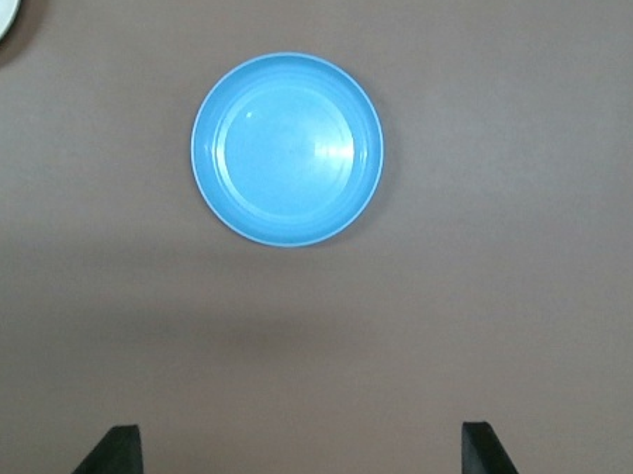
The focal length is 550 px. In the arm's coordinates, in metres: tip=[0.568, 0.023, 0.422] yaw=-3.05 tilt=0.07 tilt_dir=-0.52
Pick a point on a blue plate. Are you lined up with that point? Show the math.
Blue plate: pixel (287, 135)
Going straight down, the gripper lands at: (350, 259)
Error right in the picture ≈ -0.064 m
Error up in the picture ≈ 0.132 m
Picture right, in the arm's axes = (cos(yaw), sin(yaw)) = (cos(-3.05), sin(-3.05)) = (-0.996, -0.091)
Picture up, in the arm's axes = (-sin(yaw), cos(yaw)) = (0.091, -0.996)
Move = error right * picture right + error up * picture up = -0.064 * (-0.996, -0.091) + 0.132 * (0.091, -0.996) = (0.076, -0.126) m
Target = tip + move = (0.568, 0.023) + (0.076, -0.126) = (0.644, -0.103) m
Distance to move = sqrt(0.076^2 + (-0.126)^2) = 0.147 m
Lined up (within 0.02 m)? 0.147 >= 0.02, so no
